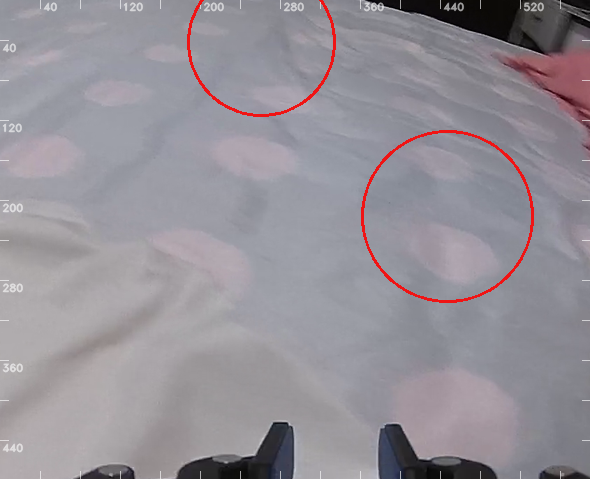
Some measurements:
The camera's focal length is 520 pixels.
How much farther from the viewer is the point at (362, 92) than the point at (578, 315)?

278mm.

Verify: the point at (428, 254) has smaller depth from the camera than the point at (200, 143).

Yes.

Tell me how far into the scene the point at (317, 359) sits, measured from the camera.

265mm.

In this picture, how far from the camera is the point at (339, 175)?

429mm.

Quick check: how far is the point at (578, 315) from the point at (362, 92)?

378mm.

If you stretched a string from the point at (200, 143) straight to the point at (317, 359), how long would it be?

242mm.

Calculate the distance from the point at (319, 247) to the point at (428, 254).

78mm.

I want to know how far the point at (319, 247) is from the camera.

345mm.

